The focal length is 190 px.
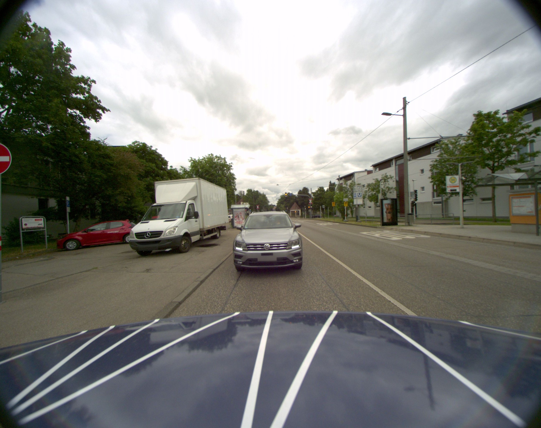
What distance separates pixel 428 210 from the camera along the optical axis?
92.9 ft

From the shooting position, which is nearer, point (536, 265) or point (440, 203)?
point (536, 265)

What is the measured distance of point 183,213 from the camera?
26.5ft

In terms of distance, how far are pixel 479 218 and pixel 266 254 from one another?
30951 millimetres

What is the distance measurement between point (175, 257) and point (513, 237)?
48.1 feet

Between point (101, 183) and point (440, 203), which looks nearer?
point (101, 183)

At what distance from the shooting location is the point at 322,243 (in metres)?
10.3

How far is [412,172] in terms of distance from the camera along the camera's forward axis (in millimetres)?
30736

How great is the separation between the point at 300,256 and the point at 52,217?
18985mm

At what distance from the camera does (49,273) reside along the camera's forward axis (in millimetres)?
6104

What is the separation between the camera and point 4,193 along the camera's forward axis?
13394mm

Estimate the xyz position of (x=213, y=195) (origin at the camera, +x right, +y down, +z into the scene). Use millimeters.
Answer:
(-3453, -1214, 11287)

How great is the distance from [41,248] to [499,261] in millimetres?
21557

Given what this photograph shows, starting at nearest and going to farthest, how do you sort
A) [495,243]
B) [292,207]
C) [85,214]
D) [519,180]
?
[495,243] < [519,180] < [85,214] < [292,207]

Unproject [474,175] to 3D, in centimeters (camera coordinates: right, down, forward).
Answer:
(2459, -489, 2305)

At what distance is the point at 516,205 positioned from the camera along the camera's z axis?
8.69m

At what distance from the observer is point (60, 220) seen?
15606 mm

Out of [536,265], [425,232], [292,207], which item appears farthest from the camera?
[292,207]

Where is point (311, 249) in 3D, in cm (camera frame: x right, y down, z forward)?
(180, 150, 854)

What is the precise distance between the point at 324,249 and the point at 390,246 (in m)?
3.48

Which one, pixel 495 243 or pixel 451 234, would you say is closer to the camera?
pixel 495 243

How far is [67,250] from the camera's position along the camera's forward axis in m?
10.2

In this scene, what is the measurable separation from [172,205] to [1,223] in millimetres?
15151
